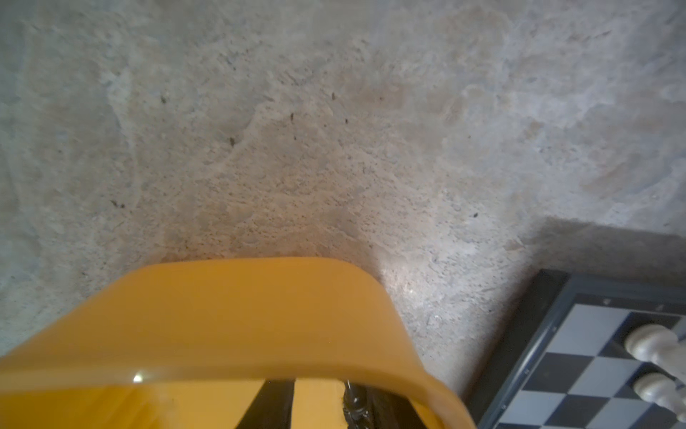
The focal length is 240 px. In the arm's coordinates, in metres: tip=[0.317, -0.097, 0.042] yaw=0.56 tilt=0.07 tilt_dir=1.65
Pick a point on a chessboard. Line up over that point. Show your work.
Chessboard: at (575, 373)
Where the gripper would land: (326, 302)
Error right in the picture ≈ 0.128 m
Error up in the picture ≈ -0.029 m
Picture right, in the arm's axes = (cos(yaw), sin(yaw)) = (cos(0.56), sin(0.56)) = (0.847, 0.531)
Picture up, in the arm's axes = (-sin(yaw), cos(yaw)) = (-0.531, 0.847)
Move = error right × picture right + error up × picture up = 0.128 × (0.847, 0.531) + (-0.029) × (-0.531, 0.847) = (0.124, 0.043) m
Target = tip + move = (0.317, -0.097) + (0.124, 0.043) = (0.441, -0.054) m
Length of the move = √(0.124² + 0.043²) = 0.131 m
Lined up to begin with (within 0.02 m)? 0.131 ≥ 0.02, so no
